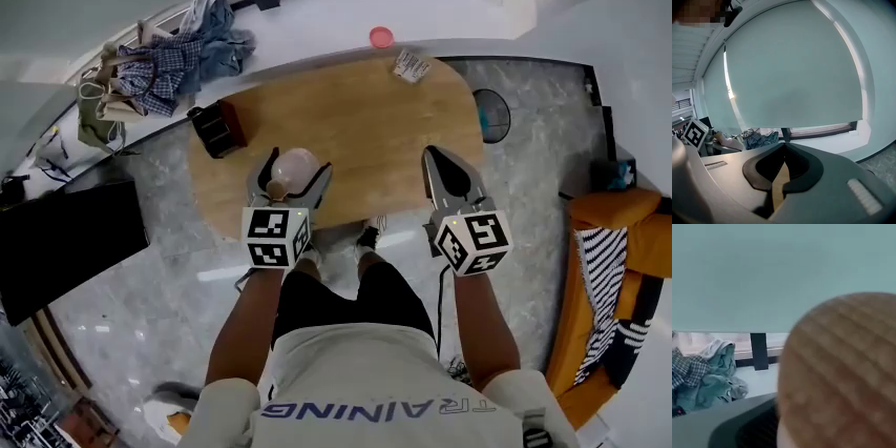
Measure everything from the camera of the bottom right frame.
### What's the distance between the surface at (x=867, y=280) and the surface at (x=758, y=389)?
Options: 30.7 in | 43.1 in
30.7 in

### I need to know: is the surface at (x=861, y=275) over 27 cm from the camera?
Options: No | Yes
Yes

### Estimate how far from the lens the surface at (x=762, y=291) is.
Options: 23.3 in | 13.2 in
23.3 in

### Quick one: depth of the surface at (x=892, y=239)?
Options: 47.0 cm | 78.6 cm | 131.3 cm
47.0 cm

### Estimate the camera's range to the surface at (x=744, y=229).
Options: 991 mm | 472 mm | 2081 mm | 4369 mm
472 mm

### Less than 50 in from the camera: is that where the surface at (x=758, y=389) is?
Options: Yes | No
Yes

